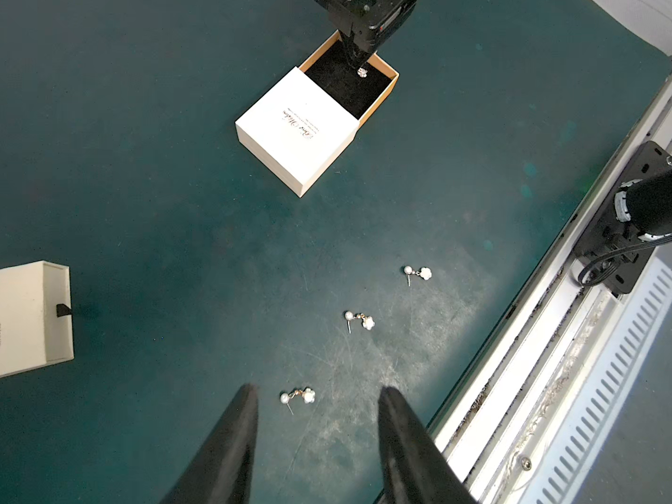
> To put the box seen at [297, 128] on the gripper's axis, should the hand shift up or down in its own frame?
It's up in the gripper's frame.
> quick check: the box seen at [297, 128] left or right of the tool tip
Left.
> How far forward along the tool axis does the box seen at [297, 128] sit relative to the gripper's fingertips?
About 267 millimeters, forward only.
